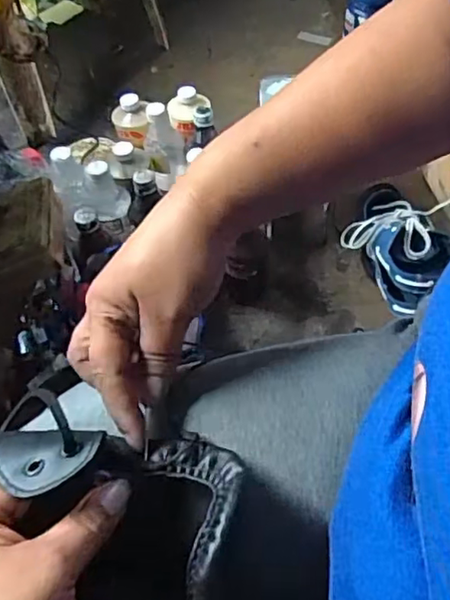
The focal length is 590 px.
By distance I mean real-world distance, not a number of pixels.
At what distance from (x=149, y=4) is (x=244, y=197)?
3.405 feet

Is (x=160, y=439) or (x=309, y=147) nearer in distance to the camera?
(x=309, y=147)

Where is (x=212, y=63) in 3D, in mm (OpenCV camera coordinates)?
(-24, -528, 1249)

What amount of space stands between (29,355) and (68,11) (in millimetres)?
1050

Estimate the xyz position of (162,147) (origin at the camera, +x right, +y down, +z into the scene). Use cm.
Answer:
(-9.9, -25.6, 95.7)

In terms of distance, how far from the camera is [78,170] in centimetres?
85.2

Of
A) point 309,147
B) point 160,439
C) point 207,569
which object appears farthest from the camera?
point 160,439

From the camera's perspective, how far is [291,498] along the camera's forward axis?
0.331 m

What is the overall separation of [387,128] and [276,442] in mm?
183

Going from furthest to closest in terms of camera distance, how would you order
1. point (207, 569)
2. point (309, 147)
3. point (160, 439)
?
point (160, 439) → point (309, 147) → point (207, 569)

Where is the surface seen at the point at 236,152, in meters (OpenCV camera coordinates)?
(0.007, -0.083, 0.315)

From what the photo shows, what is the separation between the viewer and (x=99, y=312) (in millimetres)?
327

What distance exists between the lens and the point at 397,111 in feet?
0.989

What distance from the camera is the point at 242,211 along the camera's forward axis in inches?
12.73

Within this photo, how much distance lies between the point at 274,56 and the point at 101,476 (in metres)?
1.134

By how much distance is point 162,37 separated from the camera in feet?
4.114

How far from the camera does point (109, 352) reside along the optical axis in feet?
1.070

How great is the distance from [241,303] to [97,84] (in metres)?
0.641

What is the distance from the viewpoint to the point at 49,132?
1.114m

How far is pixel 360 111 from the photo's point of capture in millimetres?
302

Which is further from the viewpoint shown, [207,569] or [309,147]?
[309,147]

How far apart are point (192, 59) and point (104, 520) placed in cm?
117.5
